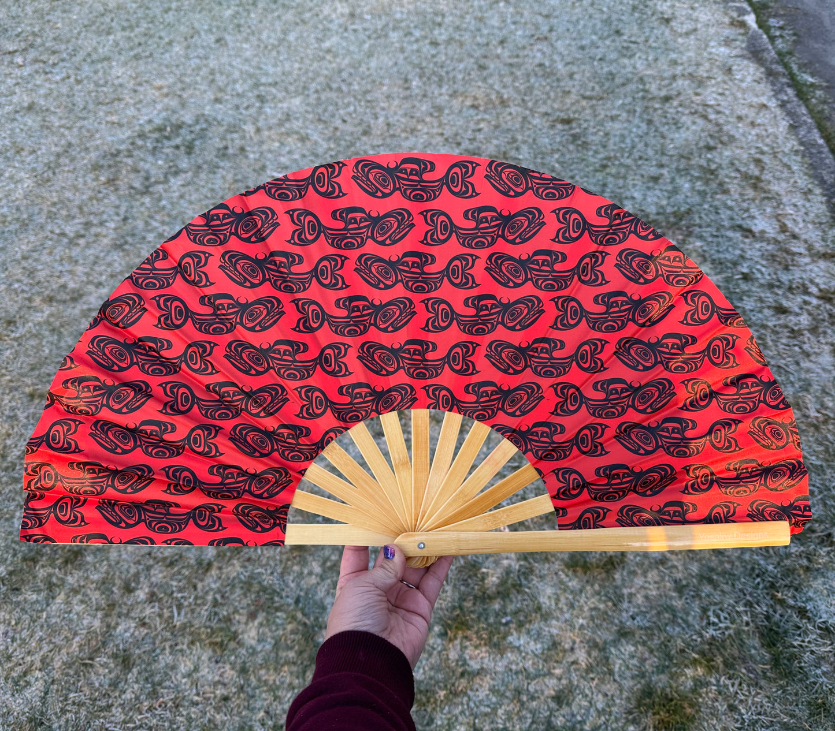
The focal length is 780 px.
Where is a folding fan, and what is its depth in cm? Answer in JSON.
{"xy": [418, 341], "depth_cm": 71.2}
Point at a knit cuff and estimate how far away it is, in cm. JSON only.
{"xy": [367, 661], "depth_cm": 63.2}
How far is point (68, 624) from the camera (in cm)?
83.6
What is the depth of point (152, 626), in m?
0.836
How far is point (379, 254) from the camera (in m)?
0.720
